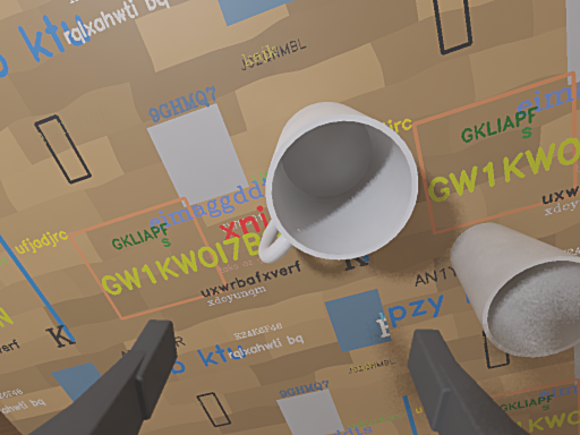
- What's the distance to the mug at 337,185 from the camera position?
- 10.5 inches.
- What's the distance to the cup at 528,298 from the camera position?
- 10.4 inches.
- What's the distance to the spot at pixel 146,113 from the camera position?
- 10.0 inches.
- What's the distance to the spot at pixel 92,374 from the camera position?
- 14.1 inches.
- What's the distance to the spot at pixel 472,187 from the camera position?
- 10.6 inches.
